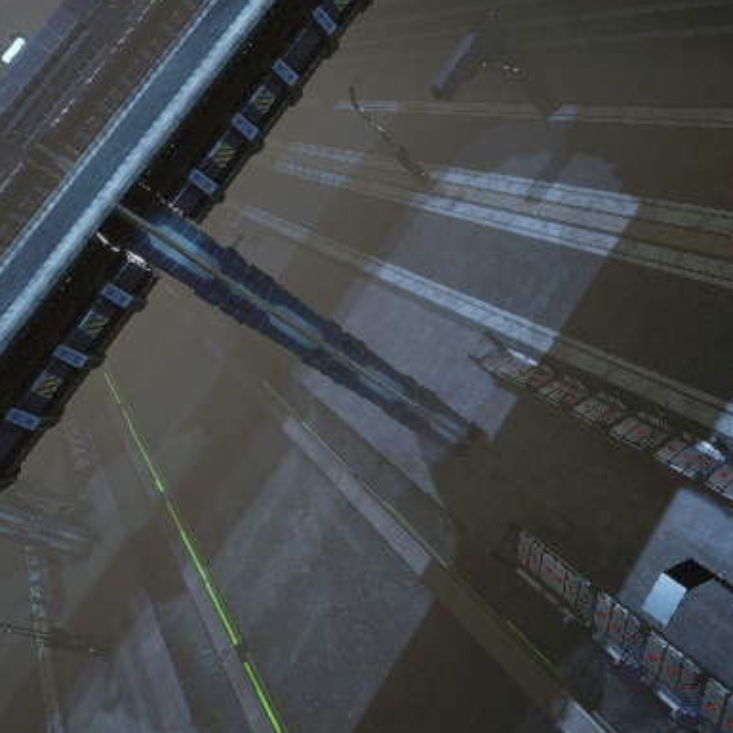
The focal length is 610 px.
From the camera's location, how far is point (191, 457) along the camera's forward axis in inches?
1196

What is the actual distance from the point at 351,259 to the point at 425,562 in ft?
45.3

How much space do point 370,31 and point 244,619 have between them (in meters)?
24.5

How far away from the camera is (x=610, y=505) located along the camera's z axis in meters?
14.9

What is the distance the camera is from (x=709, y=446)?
45.4 feet

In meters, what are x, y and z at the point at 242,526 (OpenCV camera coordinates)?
(-4.83, 6.11, 25.50)

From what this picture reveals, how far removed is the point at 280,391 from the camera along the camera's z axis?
91.0ft

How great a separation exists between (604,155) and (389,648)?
55.3ft

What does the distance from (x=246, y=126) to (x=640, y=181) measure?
1300 centimetres

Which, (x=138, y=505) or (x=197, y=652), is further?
(x=138, y=505)

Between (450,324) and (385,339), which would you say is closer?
(450,324)

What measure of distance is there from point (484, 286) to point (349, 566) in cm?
1026

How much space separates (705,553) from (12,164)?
2441 centimetres

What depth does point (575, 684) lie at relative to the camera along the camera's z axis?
1486 centimetres

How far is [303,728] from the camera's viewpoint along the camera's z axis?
19.5 meters

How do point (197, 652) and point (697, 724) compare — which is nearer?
point (697, 724)

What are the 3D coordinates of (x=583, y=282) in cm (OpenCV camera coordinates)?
(661, -260, 1804)

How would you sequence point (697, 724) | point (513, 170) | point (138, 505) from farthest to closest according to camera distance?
point (138, 505)
point (513, 170)
point (697, 724)

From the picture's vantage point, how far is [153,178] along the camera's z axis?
10.7 meters

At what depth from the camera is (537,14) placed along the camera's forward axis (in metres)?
18.2

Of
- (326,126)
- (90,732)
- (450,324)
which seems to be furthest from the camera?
(326,126)

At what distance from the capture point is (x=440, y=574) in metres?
17.7

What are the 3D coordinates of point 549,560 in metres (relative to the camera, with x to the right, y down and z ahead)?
(4.25, 4.37, 14.65)
